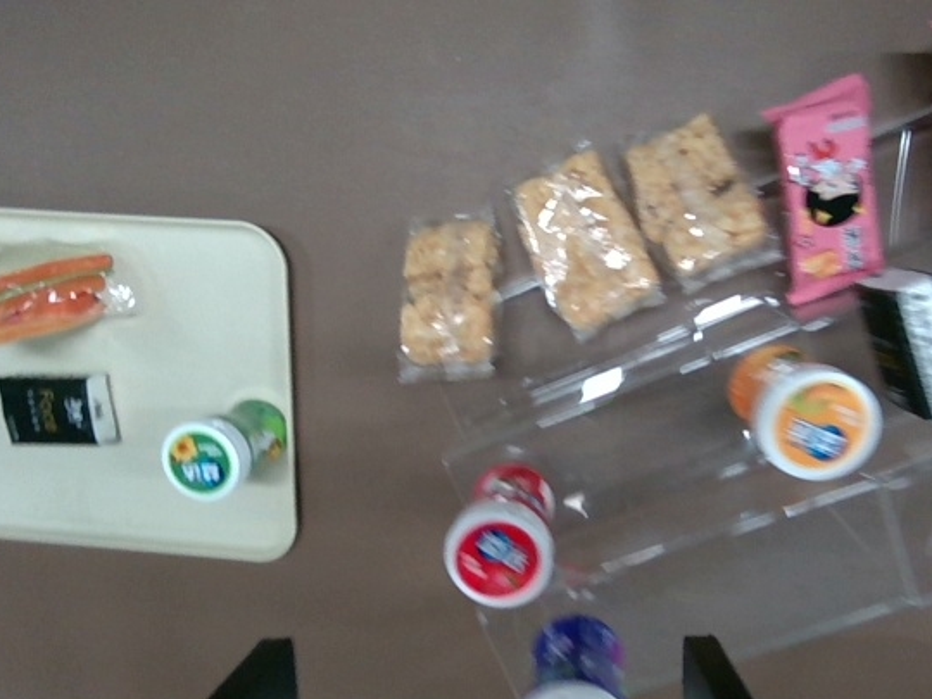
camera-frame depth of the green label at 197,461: 44.0 cm
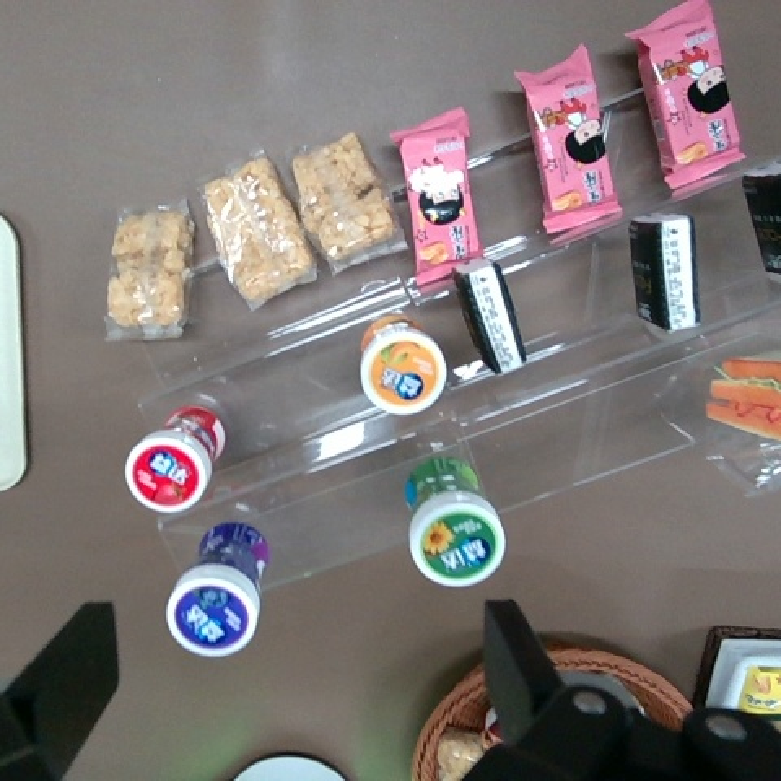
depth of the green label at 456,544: 36.4 cm
